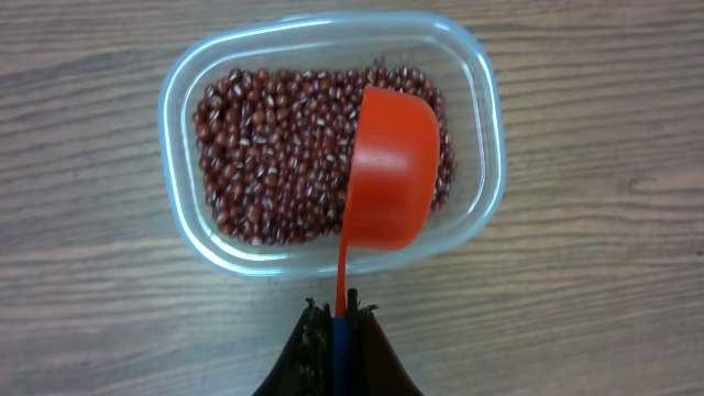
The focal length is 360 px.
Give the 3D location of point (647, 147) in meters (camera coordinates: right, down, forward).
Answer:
(0.221, -0.036, 0.262)

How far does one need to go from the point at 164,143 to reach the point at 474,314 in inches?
8.75

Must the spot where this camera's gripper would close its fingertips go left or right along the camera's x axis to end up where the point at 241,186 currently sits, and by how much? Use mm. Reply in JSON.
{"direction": "left", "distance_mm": 54}

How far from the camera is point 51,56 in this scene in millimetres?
216

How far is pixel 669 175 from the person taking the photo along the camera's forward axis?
265 mm

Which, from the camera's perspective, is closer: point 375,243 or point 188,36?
point 375,243

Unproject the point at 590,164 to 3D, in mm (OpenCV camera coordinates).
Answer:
(175, -23, 258)

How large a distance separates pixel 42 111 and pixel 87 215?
0.068 m

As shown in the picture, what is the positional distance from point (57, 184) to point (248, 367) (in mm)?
167

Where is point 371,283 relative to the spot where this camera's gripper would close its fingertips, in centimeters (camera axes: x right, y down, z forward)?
(1.5, 2.4, 14.8)

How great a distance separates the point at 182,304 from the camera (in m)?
0.230

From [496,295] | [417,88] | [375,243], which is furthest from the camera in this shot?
[496,295]

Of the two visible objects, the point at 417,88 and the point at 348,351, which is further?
the point at 417,88

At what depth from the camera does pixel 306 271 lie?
165 mm

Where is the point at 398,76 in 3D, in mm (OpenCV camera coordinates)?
(28, -69, 205)

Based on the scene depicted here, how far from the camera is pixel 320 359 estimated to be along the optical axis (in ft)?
0.219

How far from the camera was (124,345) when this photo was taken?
0.227m

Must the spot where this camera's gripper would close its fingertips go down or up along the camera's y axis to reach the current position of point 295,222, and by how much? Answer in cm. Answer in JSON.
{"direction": "up", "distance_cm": 2.1}

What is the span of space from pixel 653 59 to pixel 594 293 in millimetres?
177

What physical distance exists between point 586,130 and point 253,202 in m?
0.239

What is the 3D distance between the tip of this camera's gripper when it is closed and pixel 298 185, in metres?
0.106

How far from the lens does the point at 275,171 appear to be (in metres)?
0.187

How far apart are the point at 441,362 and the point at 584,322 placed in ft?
0.367

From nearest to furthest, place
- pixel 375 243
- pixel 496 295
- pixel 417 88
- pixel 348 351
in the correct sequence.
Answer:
pixel 348 351 → pixel 375 243 → pixel 417 88 → pixel 496 295

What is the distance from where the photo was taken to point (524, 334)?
0.257m

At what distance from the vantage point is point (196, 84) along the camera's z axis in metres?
0.162

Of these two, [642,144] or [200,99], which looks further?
[642,144]
